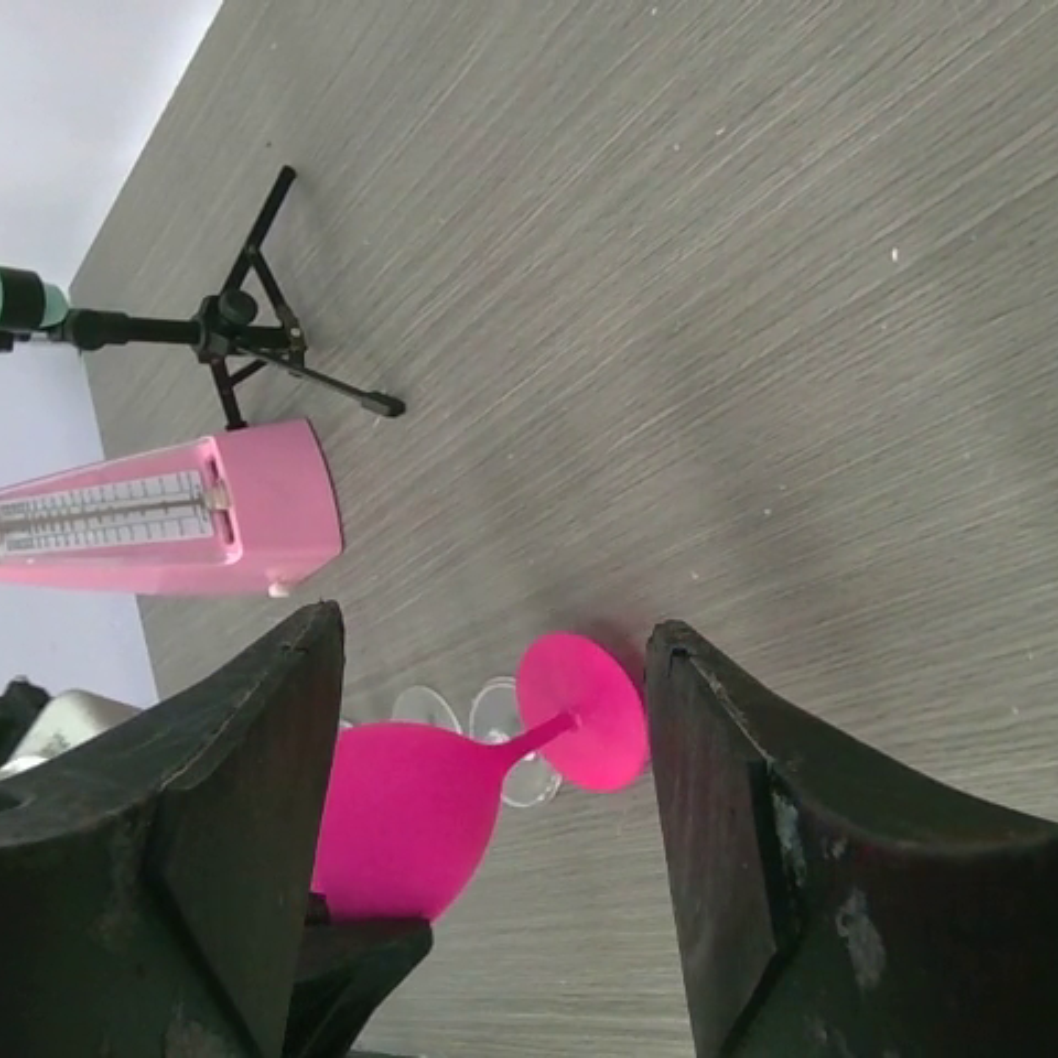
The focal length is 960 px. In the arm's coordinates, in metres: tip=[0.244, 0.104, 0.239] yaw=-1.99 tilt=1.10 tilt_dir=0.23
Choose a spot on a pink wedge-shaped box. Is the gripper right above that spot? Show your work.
Pink wedge-shaped box: at (208, 516)
Where the gripper would land: (1049, 548)
Error right in the picture ≈ -0.426 m
Error up in the picture ≈ -0.012 m (as if seen from straight overhead; perspective puts the point's pixel above the landing spot)
Picture right, in the arm's axes = (cos(yaw), sin(yaw)) = (cos(-1.99), sin(-1.99)) = (-0.407, -0.913)
Picture up, in the arm's axes = (-sin(yaw), cos(yaw)) = (0.913, -0.407)
Move = error right * picture right + error up * picture up = -0.426 * (-0.407, -0.913) + (-0.012) * (0.913, -0.407) = (0.162, 0.394) m
Goal = tip + move = (0.244, 0.104) + (0.162, 0.394) = (0.406, 0.498) m
Length of the move = sqrt(0.162^2 + 0.394^2) = 0.426 m
Lined up (within 0.02 m)? 0.426 >= 0.02, so no
